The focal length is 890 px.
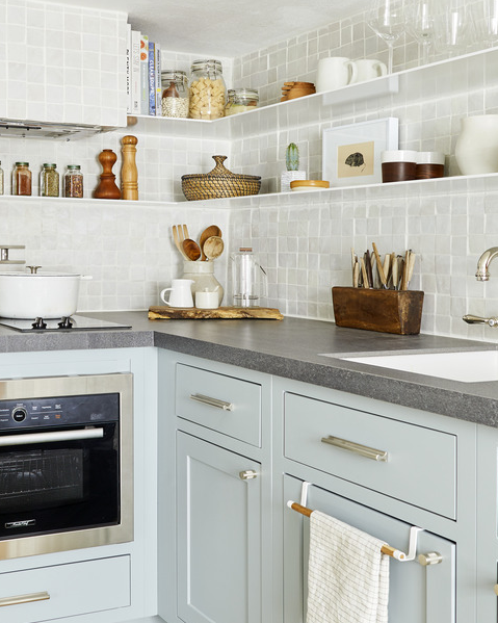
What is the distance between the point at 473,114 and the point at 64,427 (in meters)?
1.48

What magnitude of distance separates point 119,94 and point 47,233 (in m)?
0.62

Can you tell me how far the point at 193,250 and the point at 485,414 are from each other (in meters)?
2.28

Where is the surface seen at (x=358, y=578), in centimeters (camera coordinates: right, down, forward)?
(21, 51, 169)

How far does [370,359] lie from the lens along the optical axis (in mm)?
2221

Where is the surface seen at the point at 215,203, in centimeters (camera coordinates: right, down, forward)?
(-13, -43, 355)

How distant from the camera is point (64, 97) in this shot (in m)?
3.01

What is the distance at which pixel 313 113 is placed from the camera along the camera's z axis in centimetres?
315

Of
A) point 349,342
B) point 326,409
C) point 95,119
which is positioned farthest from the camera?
point 95,119

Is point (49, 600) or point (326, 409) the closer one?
point (326, 409)

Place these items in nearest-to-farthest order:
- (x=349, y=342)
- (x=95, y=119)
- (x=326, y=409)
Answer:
(x=326, y=409) → (x=349, y=342) → (x=95, y=119)

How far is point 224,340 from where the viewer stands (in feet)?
7.94

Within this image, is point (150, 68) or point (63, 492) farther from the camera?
point (150, 68)

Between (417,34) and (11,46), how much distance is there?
4.40 ft

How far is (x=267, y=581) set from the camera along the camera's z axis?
213 cm

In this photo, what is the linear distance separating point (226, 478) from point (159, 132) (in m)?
1.74

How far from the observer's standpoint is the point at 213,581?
2399mm

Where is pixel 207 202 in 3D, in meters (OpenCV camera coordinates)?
(-0.16, -0.43, 3.50)

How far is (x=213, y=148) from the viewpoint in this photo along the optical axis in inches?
147

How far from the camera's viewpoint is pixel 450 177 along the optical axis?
2.45 m

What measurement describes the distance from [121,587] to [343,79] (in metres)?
1.70

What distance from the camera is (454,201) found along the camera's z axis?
8.77 feet

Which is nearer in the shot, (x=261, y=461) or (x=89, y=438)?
(x=261, y=461)
